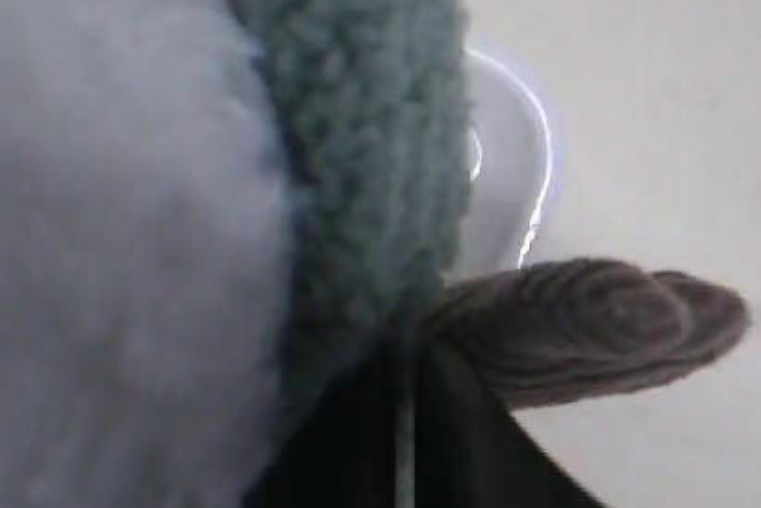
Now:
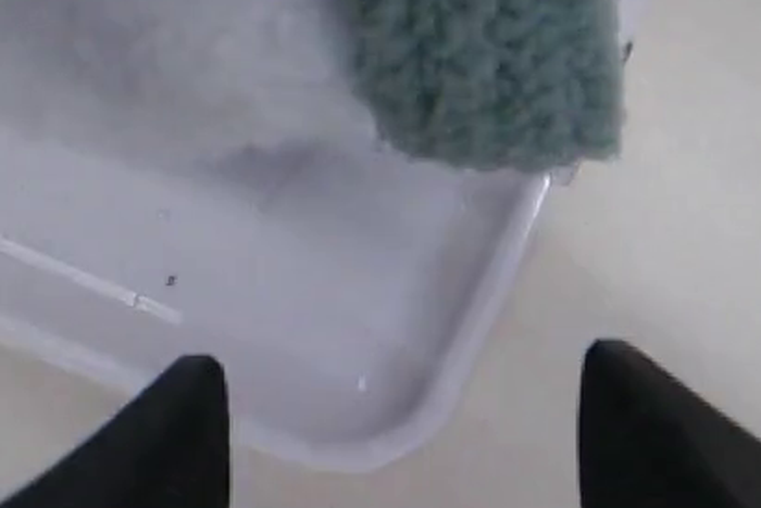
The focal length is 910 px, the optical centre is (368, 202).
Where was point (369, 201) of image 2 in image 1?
hidden
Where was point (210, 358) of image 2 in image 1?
on the gripper
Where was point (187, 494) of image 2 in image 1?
on the gripper
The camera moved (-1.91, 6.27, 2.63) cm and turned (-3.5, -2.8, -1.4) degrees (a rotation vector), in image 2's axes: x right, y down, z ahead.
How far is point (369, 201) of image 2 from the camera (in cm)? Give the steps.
Match in image 1: hidden, so can't triangulate
Depth by eye ≈ 22.4 cm
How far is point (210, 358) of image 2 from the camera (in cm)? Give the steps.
Match in image 1: it moves with the camera, so can't triangulate
Depth by eye ≈ 11.6 cm
